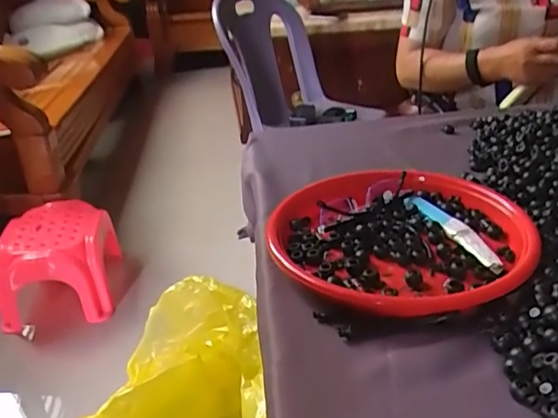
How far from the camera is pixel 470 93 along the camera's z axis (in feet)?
4.067

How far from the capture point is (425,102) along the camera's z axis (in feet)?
4.078

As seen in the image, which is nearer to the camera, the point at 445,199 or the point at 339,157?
the point at 445,199

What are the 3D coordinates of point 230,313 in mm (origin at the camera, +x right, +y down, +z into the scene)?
(-53, 114, 606)

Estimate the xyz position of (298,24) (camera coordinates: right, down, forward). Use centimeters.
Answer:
(7.5, -70.3, 210.0)

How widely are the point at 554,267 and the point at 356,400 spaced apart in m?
0.226

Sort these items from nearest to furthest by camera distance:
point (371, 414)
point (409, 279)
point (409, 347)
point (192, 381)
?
1. point (371, 414)
2. point (409, 347)
3. point (409, 279)
4. point (192, 381)

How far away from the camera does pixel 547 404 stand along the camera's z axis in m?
0.374

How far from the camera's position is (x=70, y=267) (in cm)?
123.2

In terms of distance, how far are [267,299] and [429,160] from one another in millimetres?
534

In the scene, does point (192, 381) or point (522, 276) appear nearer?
point (522, 276)

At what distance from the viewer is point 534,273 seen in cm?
48.4

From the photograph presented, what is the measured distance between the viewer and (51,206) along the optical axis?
4.711ft

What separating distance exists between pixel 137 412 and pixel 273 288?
0.597 ft

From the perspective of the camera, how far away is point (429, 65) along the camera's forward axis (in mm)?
1184

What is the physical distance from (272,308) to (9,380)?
1.173 meters

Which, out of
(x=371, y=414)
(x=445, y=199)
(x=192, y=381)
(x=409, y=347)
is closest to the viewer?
(x=371, y=414)

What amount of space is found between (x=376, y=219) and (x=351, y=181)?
0.068 meters

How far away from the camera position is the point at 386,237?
0.561 meters

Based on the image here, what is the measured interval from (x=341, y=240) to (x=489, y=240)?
0.154 m

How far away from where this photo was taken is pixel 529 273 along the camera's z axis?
48.3 centimetres

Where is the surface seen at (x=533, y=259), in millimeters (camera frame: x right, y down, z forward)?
(228, 45, 495)

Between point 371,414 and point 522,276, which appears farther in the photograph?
point 522,276
